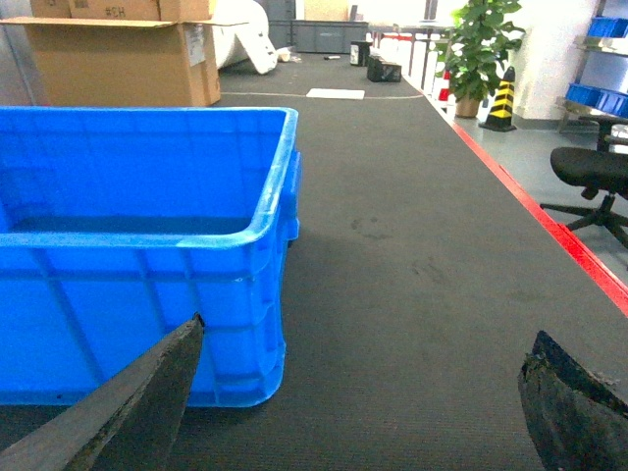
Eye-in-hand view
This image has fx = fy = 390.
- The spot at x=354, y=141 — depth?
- Approximately 97.9 centimetres.
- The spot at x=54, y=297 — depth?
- Approximately 25.9 centimetres.
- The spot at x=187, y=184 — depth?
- Approximately 55.4 centimetres.
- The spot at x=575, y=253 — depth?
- Approximately 54.7 centimetres.
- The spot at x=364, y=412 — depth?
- Approximately 32.8 centimetres.
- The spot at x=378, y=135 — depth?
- Approximately 102.3 centimetres.
